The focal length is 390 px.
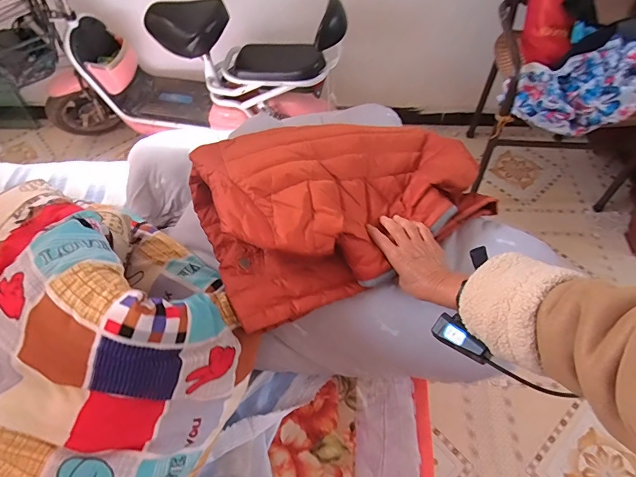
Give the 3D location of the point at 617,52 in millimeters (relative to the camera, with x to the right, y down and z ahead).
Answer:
(925, -572, 1186)

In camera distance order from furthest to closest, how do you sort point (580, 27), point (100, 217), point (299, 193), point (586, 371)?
point (580, 27) → point (100, 217) → point (299, 193) → point (586, 371)

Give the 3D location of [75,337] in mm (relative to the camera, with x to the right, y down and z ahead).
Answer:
(-262, 107, 429)

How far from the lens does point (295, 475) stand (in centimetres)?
69.7

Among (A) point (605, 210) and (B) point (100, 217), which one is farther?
(A) point (605, 210)

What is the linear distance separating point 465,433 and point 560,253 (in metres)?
0.817

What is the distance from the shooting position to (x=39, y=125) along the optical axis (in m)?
1.962

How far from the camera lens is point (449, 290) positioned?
49.8cm

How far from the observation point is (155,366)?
17.75 inches

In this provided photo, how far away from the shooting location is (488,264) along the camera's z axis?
0.452m

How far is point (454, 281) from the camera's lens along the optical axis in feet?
1.626

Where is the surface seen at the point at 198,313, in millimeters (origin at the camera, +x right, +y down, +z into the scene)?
(-150, 94, 496)

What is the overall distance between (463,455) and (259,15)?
2.027m

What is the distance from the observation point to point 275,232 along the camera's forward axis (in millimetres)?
513

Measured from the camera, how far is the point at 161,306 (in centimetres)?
45.1

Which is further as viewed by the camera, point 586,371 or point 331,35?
point 331,35

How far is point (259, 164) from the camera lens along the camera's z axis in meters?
0.568

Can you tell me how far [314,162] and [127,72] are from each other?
1292 millimetres

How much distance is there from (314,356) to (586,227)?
1.455m

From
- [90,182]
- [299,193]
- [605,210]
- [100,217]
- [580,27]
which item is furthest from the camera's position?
[605,210]

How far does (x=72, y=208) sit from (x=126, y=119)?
89.8cm

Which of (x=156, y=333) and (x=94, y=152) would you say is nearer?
(x=156, y=333)

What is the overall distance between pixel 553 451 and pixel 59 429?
121.0 centimetres
